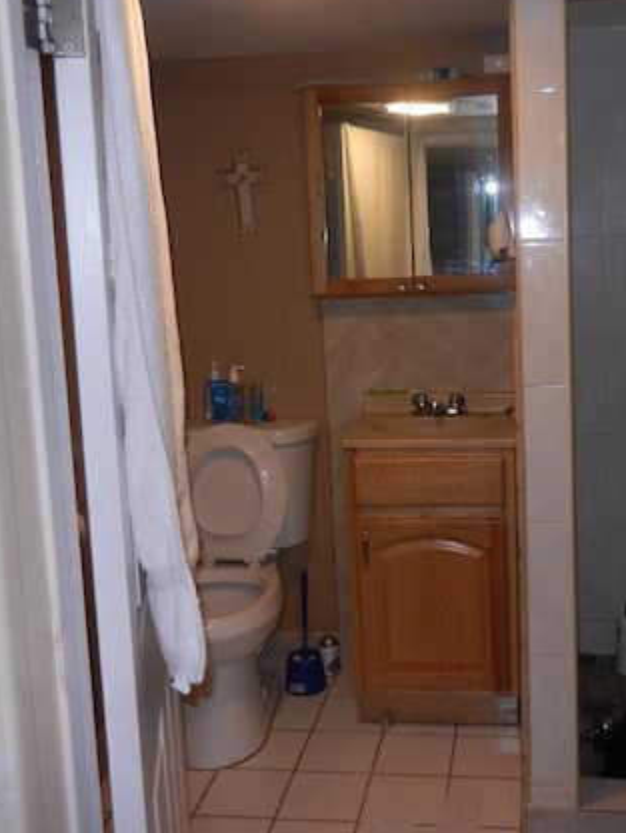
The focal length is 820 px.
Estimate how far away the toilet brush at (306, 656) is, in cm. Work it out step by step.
Opposite edges: (306, 569), (305, 697)
Physical size across the view ≈ 40.4 cm
Size in pixels = √((306 - 305)² + (697 - 569)²) = 128 px
Depth = focal length · physical size / size in pixels = 820 · 40.4 / 128 = 258.8 cm
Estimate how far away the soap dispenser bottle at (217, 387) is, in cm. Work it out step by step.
Opposite edges: (216, 361), (213, 422)
Physical size across the view ≈ 19.2 cm
Size in pixels = √((216 - 213)² + (422 - 361)²) = 61 px
Depth = focal length · physical size / size in pixels = 820 · 19.2 / 61 = 258.1 cm
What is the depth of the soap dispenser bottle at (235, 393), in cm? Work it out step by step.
Opposite edges: (236, 364), (236, 422)
Physical size across the view ≈ 18.4 cm
Size in pixels = 422 - 364 = 58 px
Depth = focal length · physical size / size in pixels = 820 · 18.4 / 58 = 260.1 cm
